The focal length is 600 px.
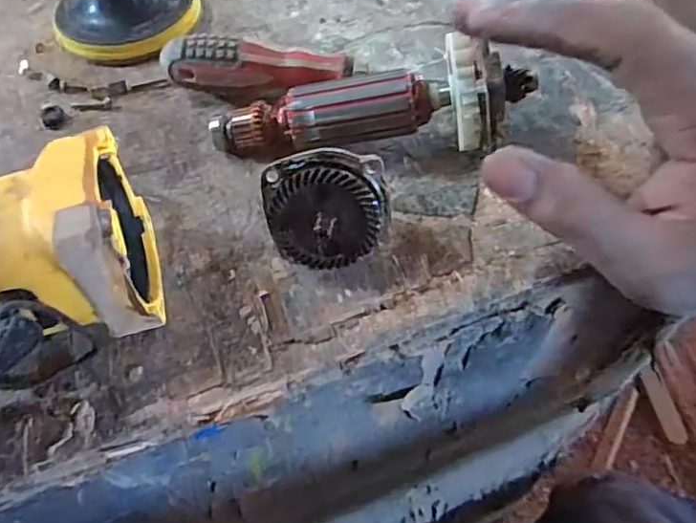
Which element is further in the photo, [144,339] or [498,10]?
[144,339]

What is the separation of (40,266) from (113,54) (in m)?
0.200

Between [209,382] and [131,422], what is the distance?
3.3 centimetres

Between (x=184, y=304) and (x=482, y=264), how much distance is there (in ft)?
0.427

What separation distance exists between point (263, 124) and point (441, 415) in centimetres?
19.1

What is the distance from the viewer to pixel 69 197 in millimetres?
202

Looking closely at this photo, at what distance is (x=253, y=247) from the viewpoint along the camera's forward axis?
27.4 cm

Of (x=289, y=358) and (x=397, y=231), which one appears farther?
(x=397, y=231)

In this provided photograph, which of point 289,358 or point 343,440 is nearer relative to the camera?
point 289,358

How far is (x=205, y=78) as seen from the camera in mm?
314

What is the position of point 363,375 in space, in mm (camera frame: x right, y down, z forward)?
(6, 48, 260)

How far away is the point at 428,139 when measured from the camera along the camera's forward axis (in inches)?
12.23

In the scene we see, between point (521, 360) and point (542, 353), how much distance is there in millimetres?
17

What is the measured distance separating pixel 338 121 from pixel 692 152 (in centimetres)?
14.2

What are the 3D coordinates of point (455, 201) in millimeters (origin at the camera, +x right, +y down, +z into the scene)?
(50, -28, 287)

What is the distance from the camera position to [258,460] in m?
0.292

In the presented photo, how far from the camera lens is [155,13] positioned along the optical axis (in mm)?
359

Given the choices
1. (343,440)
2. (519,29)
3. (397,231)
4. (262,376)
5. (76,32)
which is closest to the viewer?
(519,29)

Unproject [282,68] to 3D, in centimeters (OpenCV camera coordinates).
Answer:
(-3.5, -10.2, 31.3)

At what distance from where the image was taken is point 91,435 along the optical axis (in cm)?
22.3

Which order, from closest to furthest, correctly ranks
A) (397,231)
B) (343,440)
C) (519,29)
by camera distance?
(519,29) < (397,231) < (343,440)

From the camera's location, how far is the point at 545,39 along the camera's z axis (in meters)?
0.203

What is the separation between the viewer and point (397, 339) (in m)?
0.252
